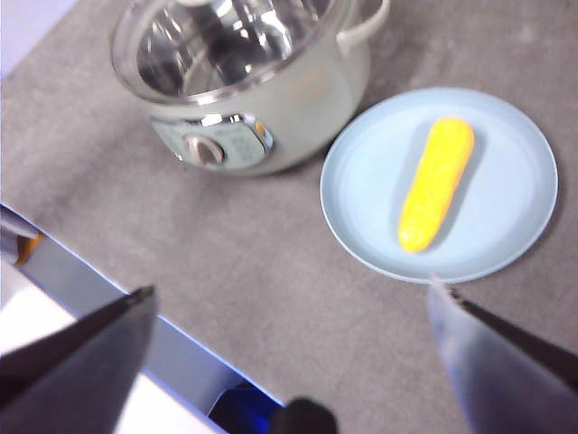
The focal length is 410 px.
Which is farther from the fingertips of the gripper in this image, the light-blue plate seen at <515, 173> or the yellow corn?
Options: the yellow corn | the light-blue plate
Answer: the light-blue plate
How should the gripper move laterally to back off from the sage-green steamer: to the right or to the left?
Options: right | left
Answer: left
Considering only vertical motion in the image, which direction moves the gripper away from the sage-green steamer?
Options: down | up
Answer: down
